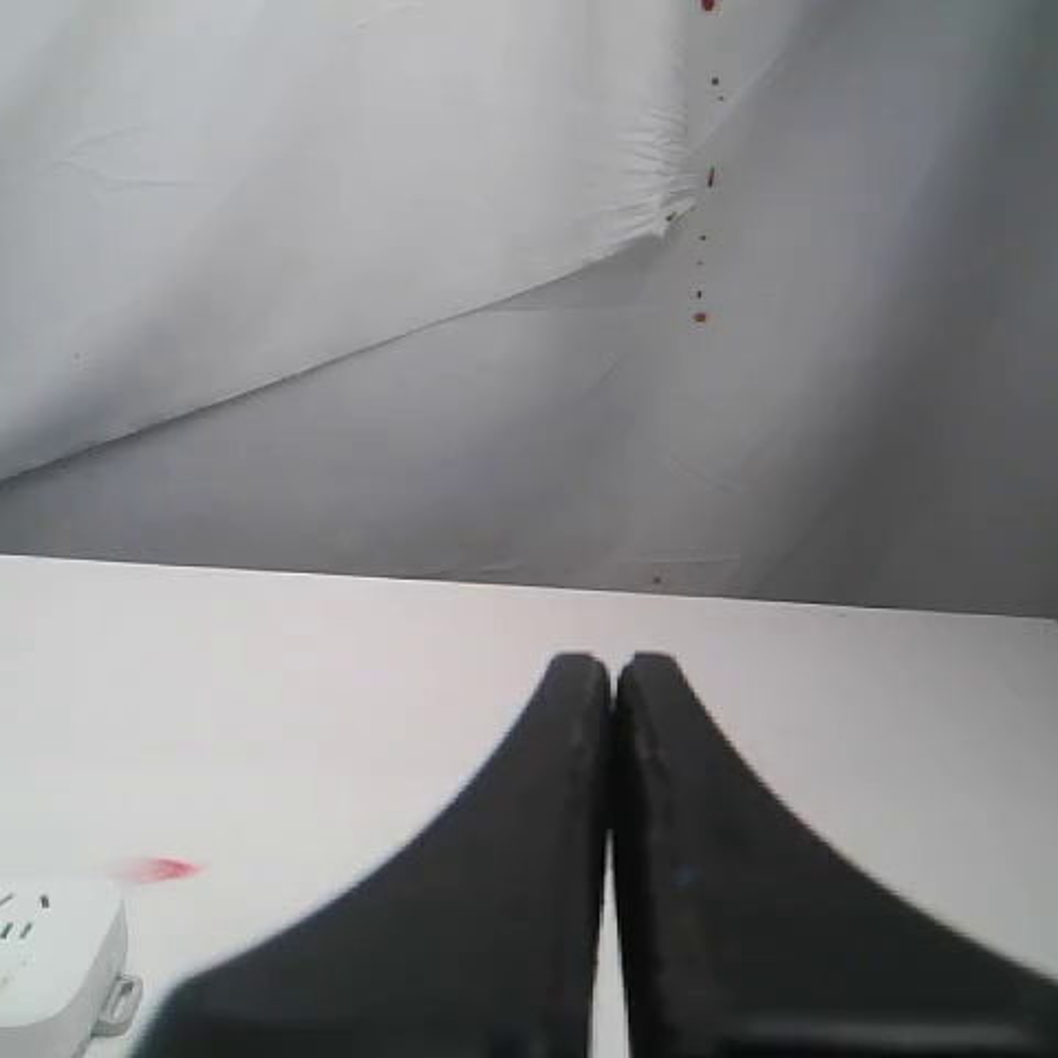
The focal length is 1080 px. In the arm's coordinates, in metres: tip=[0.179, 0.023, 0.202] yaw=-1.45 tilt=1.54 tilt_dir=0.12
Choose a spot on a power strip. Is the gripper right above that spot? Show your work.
Power strip: pixel (9, 968)
Spot straight below the gripper: below the picture
Offset right in the picture ≈ -0.173 m
Offset up in the picture ≈ 0.167 m
Picture right, in the arm's axes = (cos(yaw), sin(yaw)) = (cos(-1.45), sin(-1.45)) = (0.121, -0.993)
Picture up, in the arm's axes = (-sin(yaw), cos(yaw)) = (0.993, 0.121)
Move = offset right × picture right + offset up × picture up = -0.173 × (0.121, -0.993) + 0.167 × (0.993, 0.121) = (0.145, 0.192) m
Goal = tip + move = (0.179, 0.023) + (0.145, 0.192) = (0.324, 0.215) m
Length of the move = √(0.145² + 0.192²) = 0.241 m
Lined up (within 0.02 m)? 0.241 ≥ 0.02, so no
